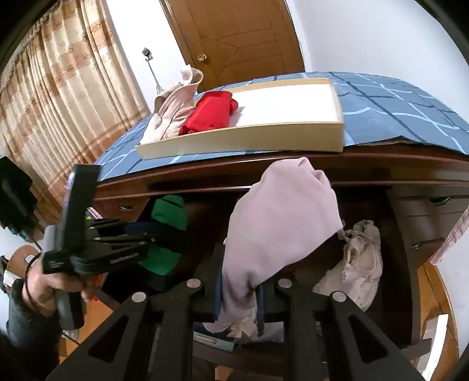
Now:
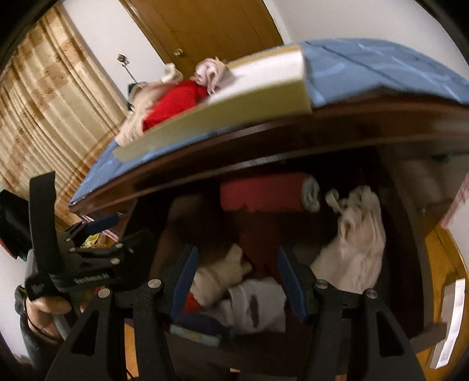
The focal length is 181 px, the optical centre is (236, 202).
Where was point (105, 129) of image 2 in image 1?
[116, 120]
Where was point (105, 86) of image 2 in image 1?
[125, 77]
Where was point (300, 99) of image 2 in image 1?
[335, 139]
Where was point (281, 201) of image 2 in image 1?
hidden
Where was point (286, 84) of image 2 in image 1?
[328, 123]
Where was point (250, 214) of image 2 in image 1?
hidden
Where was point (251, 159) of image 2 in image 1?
hidden
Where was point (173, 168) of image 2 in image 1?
[200, 176]
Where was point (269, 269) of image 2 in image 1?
hidden
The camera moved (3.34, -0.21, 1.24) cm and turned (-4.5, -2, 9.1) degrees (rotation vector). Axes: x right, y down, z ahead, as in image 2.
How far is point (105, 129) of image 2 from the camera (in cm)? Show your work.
Same point in image 1: (116, 120)
Lens distortion: too large to triangulate
Depth ≈ 111.4 cm
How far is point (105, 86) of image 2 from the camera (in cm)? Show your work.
Same point in image 1: (125, 77)
Lens distortion: too large to triangulate
Depth ≈ 87.6 cm
